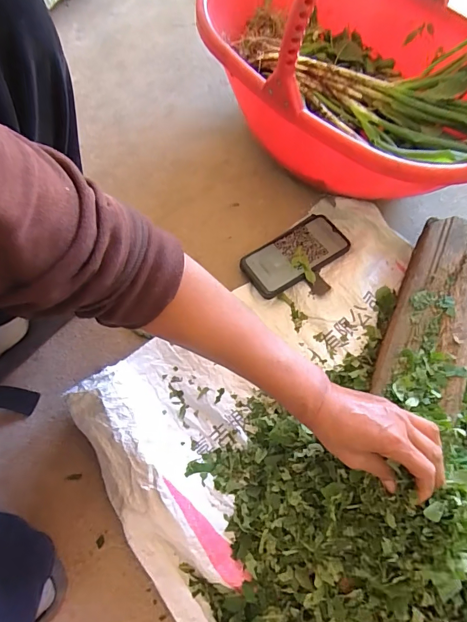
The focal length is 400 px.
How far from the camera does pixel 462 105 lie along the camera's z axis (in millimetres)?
567

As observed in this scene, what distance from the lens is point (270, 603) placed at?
43.1cm

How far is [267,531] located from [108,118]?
706mm

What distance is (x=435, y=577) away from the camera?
0.37m

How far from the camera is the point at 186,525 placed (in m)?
0.45

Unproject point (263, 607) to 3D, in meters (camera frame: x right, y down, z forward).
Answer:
(0.032, 0.323, 0.430)

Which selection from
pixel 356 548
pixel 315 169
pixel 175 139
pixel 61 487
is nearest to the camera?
pixel 356 548

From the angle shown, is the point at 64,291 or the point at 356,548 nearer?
the point at 64,291

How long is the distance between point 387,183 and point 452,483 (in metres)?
0.35

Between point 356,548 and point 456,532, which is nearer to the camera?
point 456,532

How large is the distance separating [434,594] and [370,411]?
0.21m

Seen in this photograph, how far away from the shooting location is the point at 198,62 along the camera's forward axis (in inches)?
29.10

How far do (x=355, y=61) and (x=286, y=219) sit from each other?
0.904 feet

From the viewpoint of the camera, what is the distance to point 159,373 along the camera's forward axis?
544 mm

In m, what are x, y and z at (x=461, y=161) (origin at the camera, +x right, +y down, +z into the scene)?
(0.259, -0.170, 0.453)

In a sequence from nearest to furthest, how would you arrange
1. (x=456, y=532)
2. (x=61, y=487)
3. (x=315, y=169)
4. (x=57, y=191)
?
(x=57, y=191)
(x=456, y=532)
(x=61, y=487)
(x=315, y=169)

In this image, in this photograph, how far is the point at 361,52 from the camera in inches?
24.73

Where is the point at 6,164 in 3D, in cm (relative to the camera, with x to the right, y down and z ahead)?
(-11.4, -7.4, 19.8)

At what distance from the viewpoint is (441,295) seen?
540mm

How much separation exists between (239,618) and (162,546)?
11.3cm

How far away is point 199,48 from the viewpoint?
0.74m

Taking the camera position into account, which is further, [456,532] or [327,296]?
[327,296]

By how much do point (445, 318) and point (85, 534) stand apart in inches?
21.15
